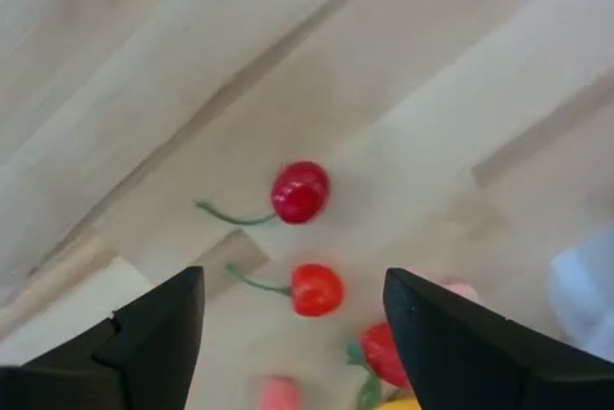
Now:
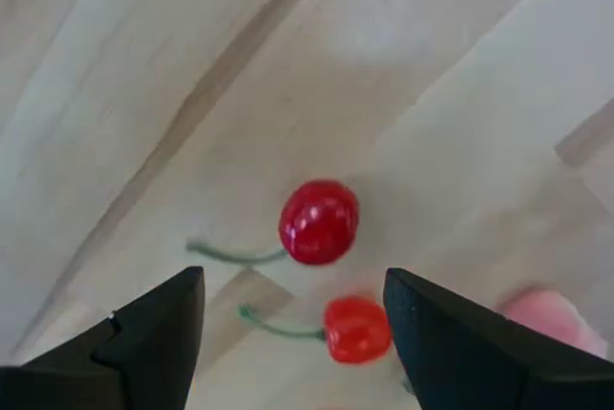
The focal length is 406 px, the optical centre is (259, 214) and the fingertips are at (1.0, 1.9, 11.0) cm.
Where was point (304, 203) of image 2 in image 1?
[291, 177]
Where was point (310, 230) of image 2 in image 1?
[292, 197]
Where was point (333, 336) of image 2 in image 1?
[297, 293]
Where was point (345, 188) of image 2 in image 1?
[323, 170]
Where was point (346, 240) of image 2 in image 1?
[319, 208]
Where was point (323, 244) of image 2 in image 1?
[301, 209]
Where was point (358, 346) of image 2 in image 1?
[315, 302]
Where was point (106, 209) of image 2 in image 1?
[139, 164]
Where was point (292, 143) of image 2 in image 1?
[288, 133]
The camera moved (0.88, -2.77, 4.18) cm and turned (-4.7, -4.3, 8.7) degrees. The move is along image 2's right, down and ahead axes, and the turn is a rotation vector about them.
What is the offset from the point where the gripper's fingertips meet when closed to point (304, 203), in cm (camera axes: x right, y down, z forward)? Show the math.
In image 1: (291, 177)
Lens distortion: small
Without the rotation = (291, 177) rotated by (4.7, 4.3, -8.7) degrees = (314, 136)
Shift in y = 136 - 203 = -67 px
Pixels from centre = 136 - 214 = -78 px
Depth = (focal length * move down - pixels from centre * move ahead) / shift = (406 * (-2.77) - (-78) * 4.18) / (-67) = (-1124.62 - (-326.04)) / (-67) = -798.58 / (-67) = 11.9 cm
Right of the camera = (x - centre x) * depth / focal length = (304 - 259) * 11.9 / 406 = 1.3 cm
Down from the camera = (y - centre y) * depth / focal length = (203 - 214) * 11.9 / 406 = -0.3 cm
Offset = (right, down, depth) - fingertips = (1.3, -0.3, 11.9) - (1.0, 1.9, 11.0) = (0.3, -2.2, 0.9) cm
Would the fingertips close on that exact spot? no
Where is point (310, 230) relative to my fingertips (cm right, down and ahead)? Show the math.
In image 1: (292, 197)
Lens distortion: small
Without the rotation = (292, 197) rotated by (4.7, 4.3, -8.7) degrees = (318, 156)
Shift in y = 156 - 230 = -74 px
Pixels from centre = 156 - 214 = -58 px
Depth = (focal length * move down - pixels from centre * move ahead) / shift = (406 * (-2.77) - (-58) * 4.18) / (-74) = (-1124.62 - (-242.44)) / (-74) = -882.18 / (-74) = 11.9 cm
Right of the camera = (x - centre x) * depth / focal length = (310 - 259) * 11.9 / 406 = 1.5 cm
Down from the camera = (y - centre y) * depth / focal length = (230 - 214) * 11.9 / 406 = 0.5 cm
Offset = (right, down, depth) - fingertips = (1.5, 0.5, 11.9) - (1.0, 1.9, 11.0) = (0.5, -1.4, 0.9) cm
Would the fingertips close on that exact spot? maybe
